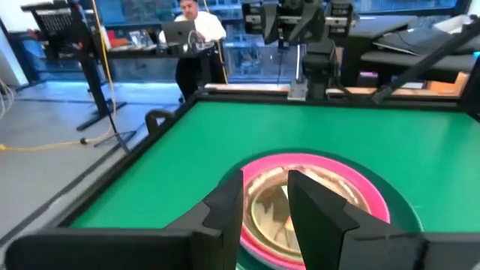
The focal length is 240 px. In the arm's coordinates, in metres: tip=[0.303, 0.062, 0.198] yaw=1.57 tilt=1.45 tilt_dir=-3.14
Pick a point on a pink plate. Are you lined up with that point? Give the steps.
Pink plate: at (375, 196)
Where the gripper would land if it went straight down: below the image
Error right in the image ≈ 0.150 m
Error up in the image ≈ 0.148 m
Image right, in the arm's axes = (cos(yaw), sin(yaw)) = (cos(1.57), sin(1.57)) = (0.001, 1.000)
Image up, in the arm's axes = (-sin(yaw), cos(yaw)) = (-1.000, 0.001)
Move = error right * image right + error up * image up = 0.150 * (0.001, 1.000) + 0.148 * (-1.000, 0.001) = (-0.148, 0.150) m
New position = tip + move = (0.303, 0.062) + (-0.148, 0.150) = (0.155, 0.212) m
Distance to move = sqrt((-0.148)^2 + 0.150^2) = 0.211 m
Lined up (within 0.02 m)? 0.211 >= 0.02, so no
